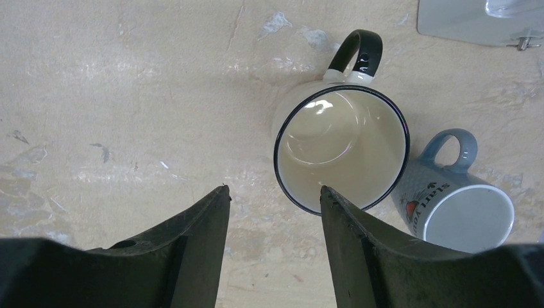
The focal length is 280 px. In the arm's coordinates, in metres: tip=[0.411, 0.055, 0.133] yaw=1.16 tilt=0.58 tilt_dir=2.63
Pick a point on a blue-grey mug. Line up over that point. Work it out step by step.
Blue-grey mug: at (456, 210)
Where the gripper would land: (266, 155)
Offset right in the picture ≈ 0.134 m
Offset up in the picture ≈ -0.023 m
Picture right, in the arm's axes = (cos(yaw), sin(yaw)) = (cos(1.16), sin(1.16)) = (0.399, 0.917)
Picture up, in the arm's axes = (-sin(yaw), cos(yaw)) = (-0.917, 0.399)
Move = offset right × picture right + offset up × picture up = 0.134 × (0.399, 0.917) + (-0.023) × (-0.917, 0.399) = (0.075, 0.114) m
Target = tip + move = (0.411, 0.055) + (0.075, 0.114) = (0.486, 0.169) m
Distance to move = √(0.075² + 0.114²) = 0.136 m
Lined up before moving (within 0.02 m)? 0.136 ≥ 0.02, so no
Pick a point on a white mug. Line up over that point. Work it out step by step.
White mug: at (340, 134)
Where the gripper would land: (266, 155)
Offset right in the picture ≈ 0.070 m
Offset up in the picture ≈ 0.020 m
Picture right, in the arm's axes = (cos(yaw), sin(yaw)) = (cos(1.16), sin(1.16)) = (0.399, 0.917)
Picture up, in the arm's axes = (-sin(yaw), cos(yaw)) = (-0.917, 0.399)
Move = offset right × picture right + offset up × picture up = 0.070 × (0.399, 0.917) + 0.020 × (-0.917, 0.399) = (0.010, 0.072) m
Target = tip + move = (0.411, 0.055) + (0.010, 0.072) = (0.421, 0.127) m
Distance to move = √(0.010² + 0.072²) = 0.073 m
Lined up before moving (within 0.02 m)? 0.073 ≥ 0.02, so no
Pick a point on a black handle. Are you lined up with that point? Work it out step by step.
Black handle: at (363, 41)
Where the gripper would land: (266, 155)
Offset right in the picture ≈ 0.057 m
Offset up in the picture ≈ 0.089 m
Picture right, in the arm's axes = (cos(yaw), sin(yaw)) = (cos(1.16), sin(1.16)) = (0.399, 0.917)
Picture up, in the arm's axes = (-sin(yaw), cos(yaw)) = (-0.917, 0.399)
Move = offset right × picture right + offset up × picture up = 0.057 × (0.399, 0.917) + 0.089 × (-0.917, 0.399) = (-0.059, 0.088) m
Target = tip + move = (0.411, 0.055) + (-0.059, 0.088) = (0.352, 0.143) m
Distance to move = √((-0.059)² + 0.088²) = 0.106 m
Lined up (within 0.02 m)? 0.106 ≥ 0.02, so no
